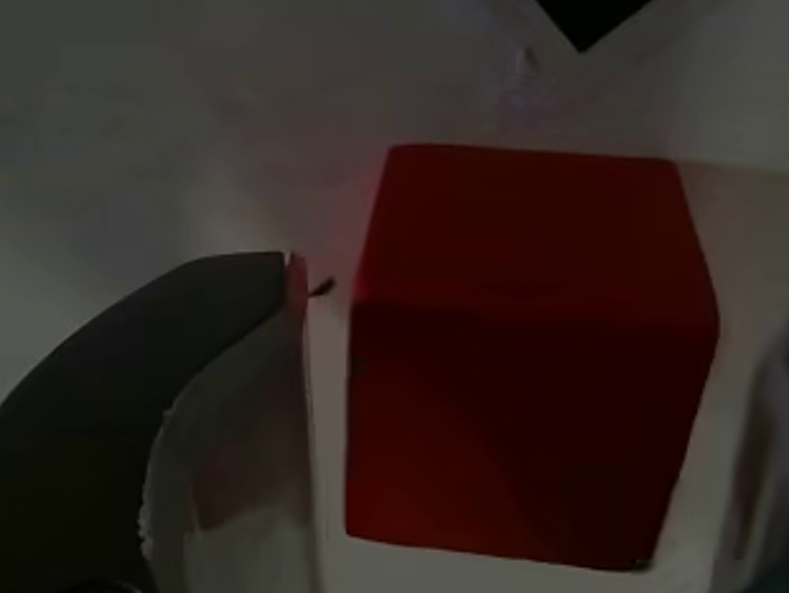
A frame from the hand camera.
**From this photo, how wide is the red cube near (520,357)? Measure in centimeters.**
Around 3.8 centimeters.

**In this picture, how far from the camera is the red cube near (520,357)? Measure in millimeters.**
Around 107 millimeters.

